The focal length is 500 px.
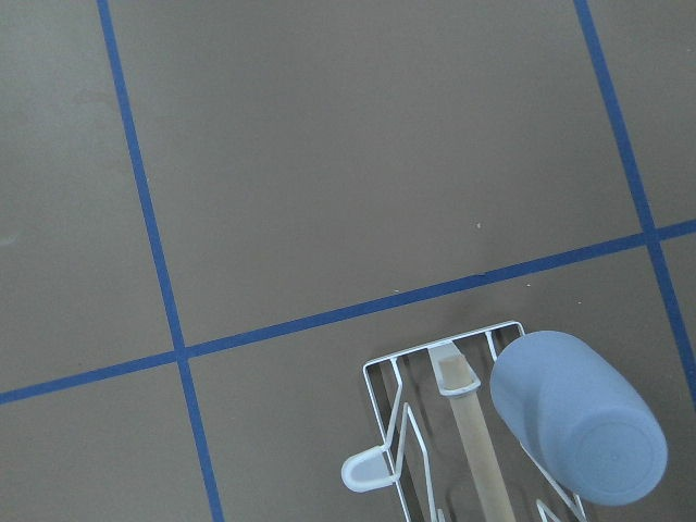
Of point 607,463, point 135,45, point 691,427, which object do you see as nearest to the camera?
point 607,463

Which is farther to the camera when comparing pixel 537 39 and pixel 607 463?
pixel 537 39

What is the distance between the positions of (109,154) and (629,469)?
0.462m

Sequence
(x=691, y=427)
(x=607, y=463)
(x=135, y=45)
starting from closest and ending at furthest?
(x=607, y=463)
(x=691, y=427)
(x=135, y=45)

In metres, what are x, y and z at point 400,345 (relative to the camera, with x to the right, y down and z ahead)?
(0.044, 0.068, 0.421)

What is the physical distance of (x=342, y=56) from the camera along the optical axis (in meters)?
0.436

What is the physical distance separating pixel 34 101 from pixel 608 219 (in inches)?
20.57

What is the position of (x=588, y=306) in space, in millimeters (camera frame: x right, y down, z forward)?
(191, 34, 402)

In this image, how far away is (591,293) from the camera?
0.402 m

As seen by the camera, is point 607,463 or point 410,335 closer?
point 607,463

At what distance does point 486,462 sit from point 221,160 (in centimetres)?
33.1

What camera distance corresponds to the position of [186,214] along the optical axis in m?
0.450

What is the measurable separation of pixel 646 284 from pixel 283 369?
302mm

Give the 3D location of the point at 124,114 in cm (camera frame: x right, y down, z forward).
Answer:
(-20.5, -13.6, 46.2)

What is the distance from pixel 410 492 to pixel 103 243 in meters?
0.346

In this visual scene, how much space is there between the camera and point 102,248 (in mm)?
460

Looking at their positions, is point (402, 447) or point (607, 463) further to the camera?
point (402, 447)

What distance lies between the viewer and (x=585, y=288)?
1.320 ft

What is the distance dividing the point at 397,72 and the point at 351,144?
0.235 feet

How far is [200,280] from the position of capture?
44.6 centimetres

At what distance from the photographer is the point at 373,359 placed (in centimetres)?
42.1

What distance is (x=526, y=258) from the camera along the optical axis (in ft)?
1.343

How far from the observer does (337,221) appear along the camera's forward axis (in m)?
0.432
